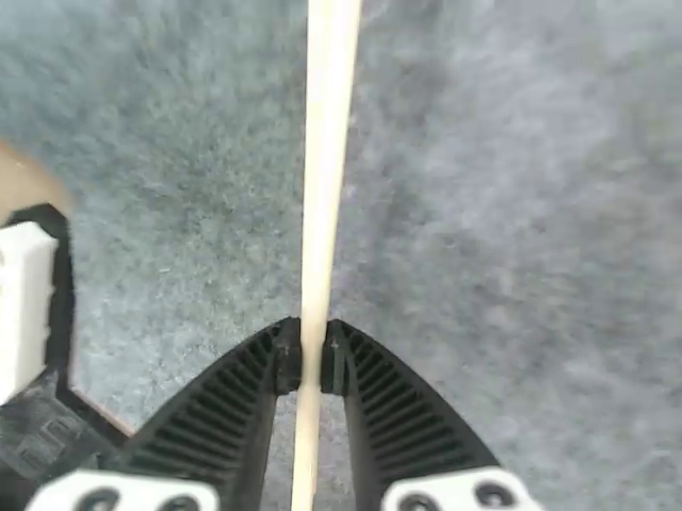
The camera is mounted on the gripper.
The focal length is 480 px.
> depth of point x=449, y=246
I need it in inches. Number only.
5.8
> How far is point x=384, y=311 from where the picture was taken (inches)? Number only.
6.1
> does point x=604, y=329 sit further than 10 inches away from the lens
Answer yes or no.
No.
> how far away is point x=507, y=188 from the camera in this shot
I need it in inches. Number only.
5.6
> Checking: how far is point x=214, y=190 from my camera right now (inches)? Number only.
5.7
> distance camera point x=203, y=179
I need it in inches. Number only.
5.7
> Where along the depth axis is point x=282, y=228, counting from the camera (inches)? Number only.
5.8
